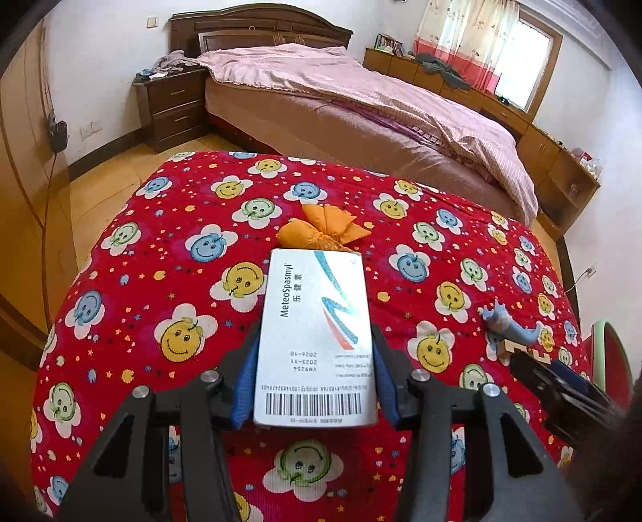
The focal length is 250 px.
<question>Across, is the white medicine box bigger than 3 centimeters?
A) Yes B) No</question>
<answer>A)</answer>
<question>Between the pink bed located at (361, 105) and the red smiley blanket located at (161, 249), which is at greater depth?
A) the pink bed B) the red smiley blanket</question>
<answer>A)</answer>
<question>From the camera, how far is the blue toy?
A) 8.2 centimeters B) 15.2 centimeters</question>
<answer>B)</answer>
